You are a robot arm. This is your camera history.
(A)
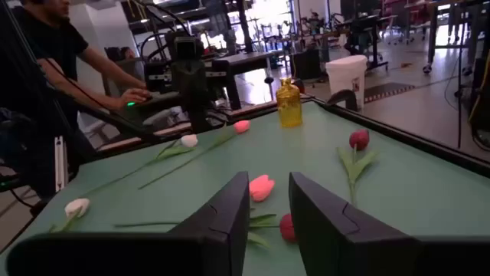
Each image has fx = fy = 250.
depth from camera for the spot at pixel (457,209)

301 mm

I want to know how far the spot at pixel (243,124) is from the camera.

696 mm

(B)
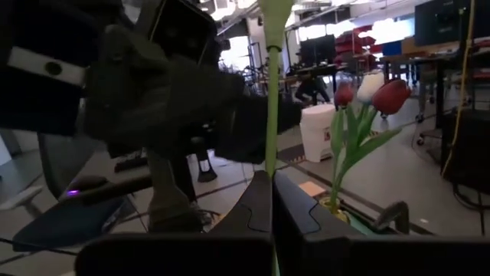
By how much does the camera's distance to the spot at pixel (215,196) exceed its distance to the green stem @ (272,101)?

2430 mm

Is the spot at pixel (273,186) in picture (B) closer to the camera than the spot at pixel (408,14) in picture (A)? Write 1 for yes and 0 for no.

1

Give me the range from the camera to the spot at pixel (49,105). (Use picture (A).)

628 mm

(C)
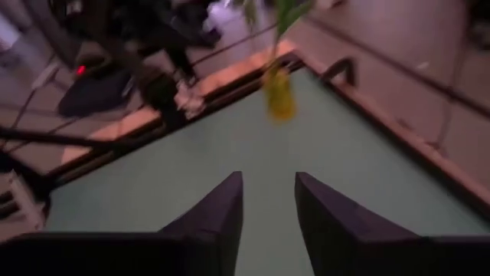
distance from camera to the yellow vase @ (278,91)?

519 mm

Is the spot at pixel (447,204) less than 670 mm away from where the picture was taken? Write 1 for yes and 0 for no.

1

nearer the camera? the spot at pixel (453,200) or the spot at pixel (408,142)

the spot at pixel (453,200)

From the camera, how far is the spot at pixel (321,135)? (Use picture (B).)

2918 mm

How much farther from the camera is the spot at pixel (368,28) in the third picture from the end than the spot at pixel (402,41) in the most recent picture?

2411 mm

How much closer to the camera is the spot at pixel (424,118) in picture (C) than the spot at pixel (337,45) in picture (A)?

3163 mm

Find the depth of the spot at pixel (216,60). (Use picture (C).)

2535 mm

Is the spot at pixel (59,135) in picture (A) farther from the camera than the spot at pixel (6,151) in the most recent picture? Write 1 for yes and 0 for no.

1

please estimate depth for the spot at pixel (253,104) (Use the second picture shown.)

141 mm

